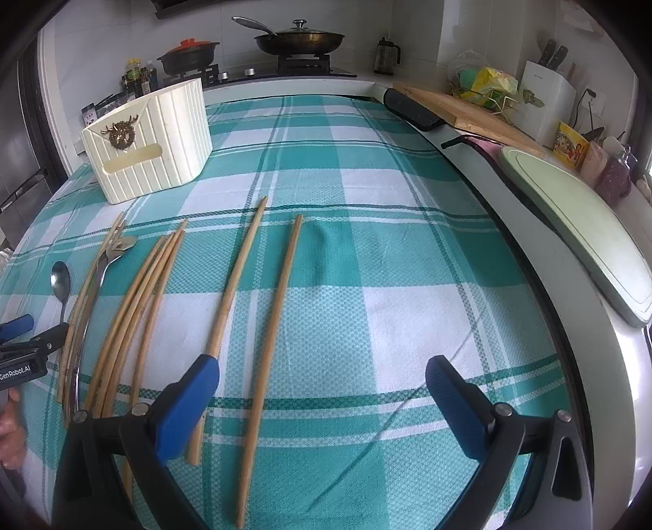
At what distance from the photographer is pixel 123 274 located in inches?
7.06

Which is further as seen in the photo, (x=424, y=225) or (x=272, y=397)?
(x=424, y=225)

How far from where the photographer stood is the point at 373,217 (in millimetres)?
224

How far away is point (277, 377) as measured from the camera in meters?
0.138

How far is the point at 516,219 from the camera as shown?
0.617 ft

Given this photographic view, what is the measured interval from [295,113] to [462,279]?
470mm

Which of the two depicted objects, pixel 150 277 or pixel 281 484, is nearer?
pixel 281 484

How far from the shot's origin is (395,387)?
0.134 meters

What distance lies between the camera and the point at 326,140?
33.8cm

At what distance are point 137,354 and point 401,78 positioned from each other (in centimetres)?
115.6

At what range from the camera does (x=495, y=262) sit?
0.197 meters

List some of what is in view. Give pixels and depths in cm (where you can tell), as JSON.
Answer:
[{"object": "knife block", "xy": [546, 93]}, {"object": "cream ribbed utensil holder", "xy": [150, 143], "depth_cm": 20.5}, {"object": "smaller spoon", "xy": [117, 248], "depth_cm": 19.2}, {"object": "pot", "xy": [187, 56]}, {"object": "pale green tray", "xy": [578, 219]}, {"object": "wooden board", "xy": [461, 105], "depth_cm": 34.7}]

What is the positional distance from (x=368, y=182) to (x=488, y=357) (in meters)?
0.215

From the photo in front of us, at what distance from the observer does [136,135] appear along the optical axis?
0.624 feet

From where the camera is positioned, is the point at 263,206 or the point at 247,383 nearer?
the point at 247,383

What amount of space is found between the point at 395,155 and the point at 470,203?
0.128 meters

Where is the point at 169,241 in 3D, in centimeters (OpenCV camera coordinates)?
(-14.1, -3.7, 20.0)

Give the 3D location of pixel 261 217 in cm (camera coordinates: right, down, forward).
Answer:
(-5.5, -6.0, 22.2)
